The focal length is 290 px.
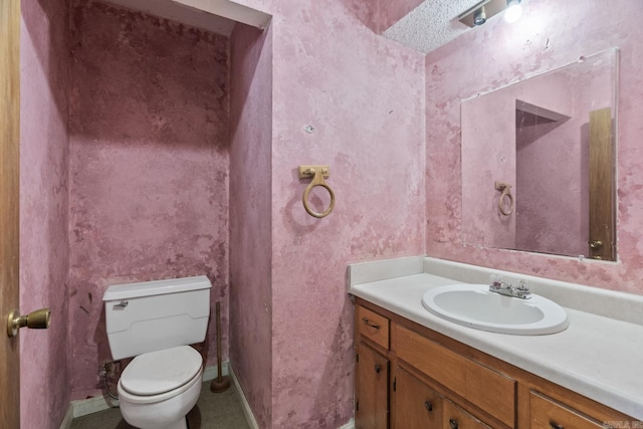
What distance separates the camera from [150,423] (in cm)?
131

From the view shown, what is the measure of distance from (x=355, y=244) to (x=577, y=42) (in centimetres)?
128

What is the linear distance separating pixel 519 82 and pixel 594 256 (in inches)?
33.0

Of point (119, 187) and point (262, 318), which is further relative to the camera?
point (119, 187)

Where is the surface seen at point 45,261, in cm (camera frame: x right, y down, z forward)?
(-126, 22, 130)

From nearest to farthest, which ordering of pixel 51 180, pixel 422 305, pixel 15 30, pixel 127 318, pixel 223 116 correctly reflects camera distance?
pixel 15 30 → pixel 422 305 → pixel 51 180 → pixel 127 318 → pixel 223 116

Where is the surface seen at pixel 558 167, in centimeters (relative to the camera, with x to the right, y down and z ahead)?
(104, -21, 126)

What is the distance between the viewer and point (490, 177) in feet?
4.99

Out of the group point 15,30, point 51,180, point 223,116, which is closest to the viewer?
point 15,30

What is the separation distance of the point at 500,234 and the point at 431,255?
16.9 inches

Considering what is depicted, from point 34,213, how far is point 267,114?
106 cm

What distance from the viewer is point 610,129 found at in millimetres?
1096

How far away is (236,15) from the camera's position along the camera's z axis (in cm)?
132

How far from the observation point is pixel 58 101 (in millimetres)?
1512

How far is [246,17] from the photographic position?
4.36ft

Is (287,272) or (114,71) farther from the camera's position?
(114,71)

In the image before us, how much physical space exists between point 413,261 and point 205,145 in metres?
1.66

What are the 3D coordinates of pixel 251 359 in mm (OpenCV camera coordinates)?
(-401, 831, 1640)

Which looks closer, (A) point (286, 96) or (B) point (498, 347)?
(B) point (498, 347)

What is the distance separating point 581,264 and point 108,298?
2.33 metres

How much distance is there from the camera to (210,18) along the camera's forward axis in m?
1.95

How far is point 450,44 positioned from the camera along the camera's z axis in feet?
5.39

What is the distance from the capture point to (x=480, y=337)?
893mm
